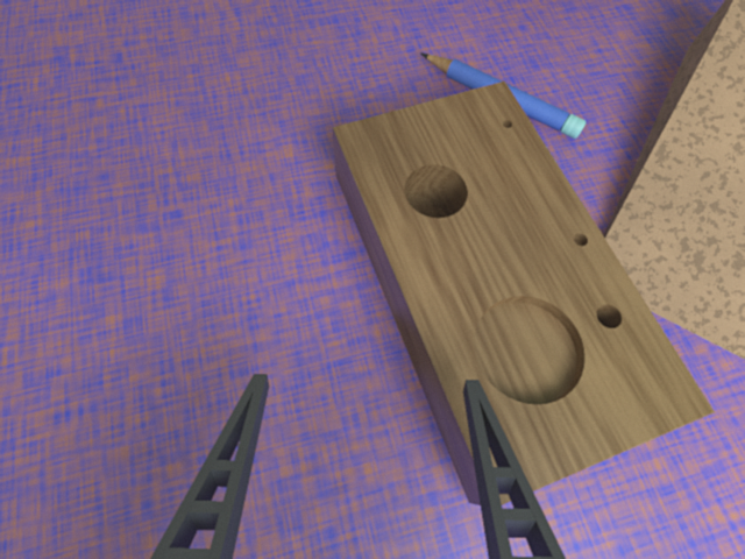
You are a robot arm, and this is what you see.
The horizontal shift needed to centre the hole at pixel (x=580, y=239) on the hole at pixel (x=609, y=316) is 1.2 inches.
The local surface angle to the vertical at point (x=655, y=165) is 74°.
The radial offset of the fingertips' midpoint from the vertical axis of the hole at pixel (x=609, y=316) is 3.5 inches.
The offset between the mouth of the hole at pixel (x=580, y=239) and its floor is 0.2 inches.
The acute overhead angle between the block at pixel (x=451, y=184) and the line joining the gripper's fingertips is 68°.
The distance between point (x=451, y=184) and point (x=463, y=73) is 3.3 inches.
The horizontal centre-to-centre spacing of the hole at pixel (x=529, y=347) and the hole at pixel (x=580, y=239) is 1.9 inches.
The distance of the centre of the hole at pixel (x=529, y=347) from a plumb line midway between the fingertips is 2.3 inches.
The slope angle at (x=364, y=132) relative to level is 0°.
